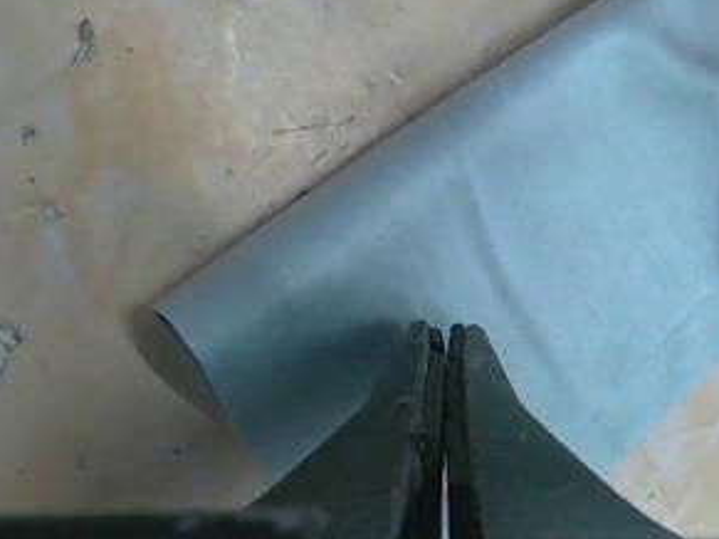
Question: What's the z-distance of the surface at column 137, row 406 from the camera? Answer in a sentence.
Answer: The surface at column 137, row 406 appears at a camera distance of 138mm.

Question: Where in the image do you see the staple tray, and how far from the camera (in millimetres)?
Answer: I don't see any staple tray in this image.

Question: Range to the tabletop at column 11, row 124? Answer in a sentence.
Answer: The tabletop at column 11, row 124 sits 131mm from the camera.

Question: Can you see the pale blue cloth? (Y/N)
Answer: Y.

